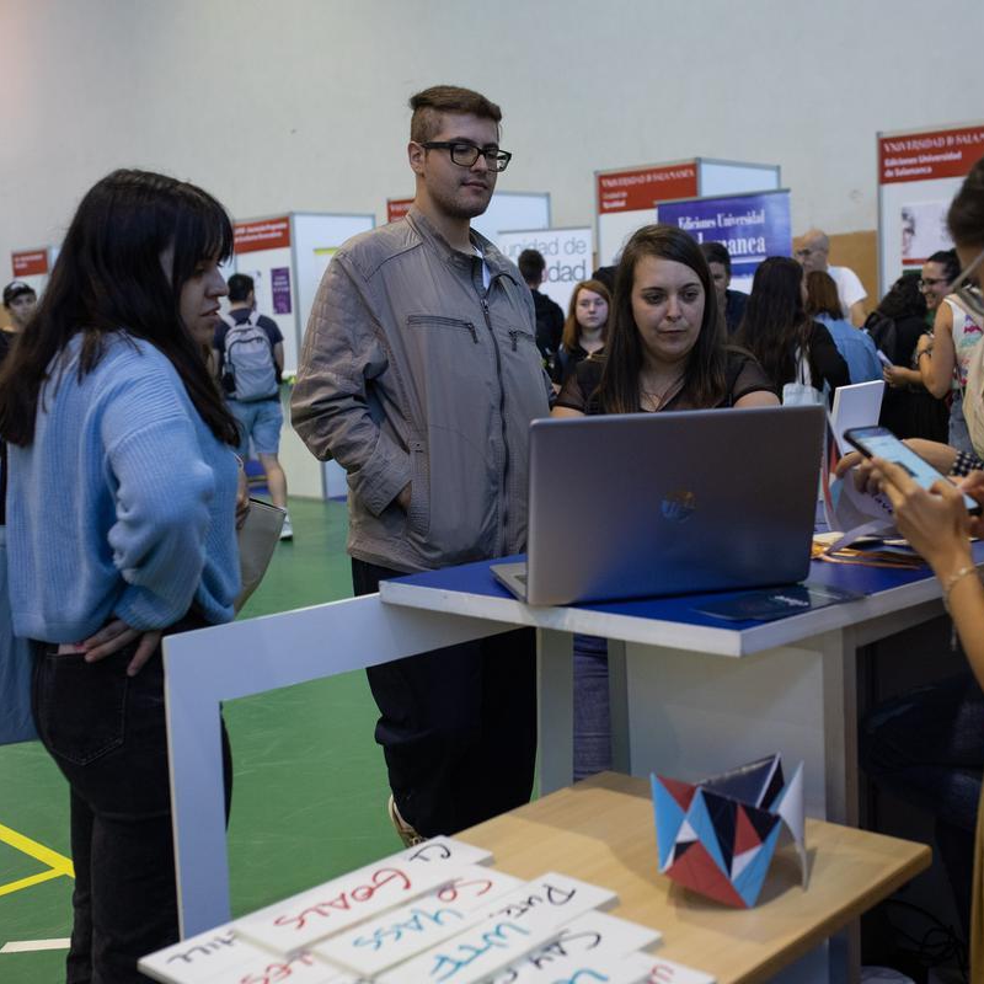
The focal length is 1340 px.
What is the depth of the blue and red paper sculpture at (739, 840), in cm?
137.8
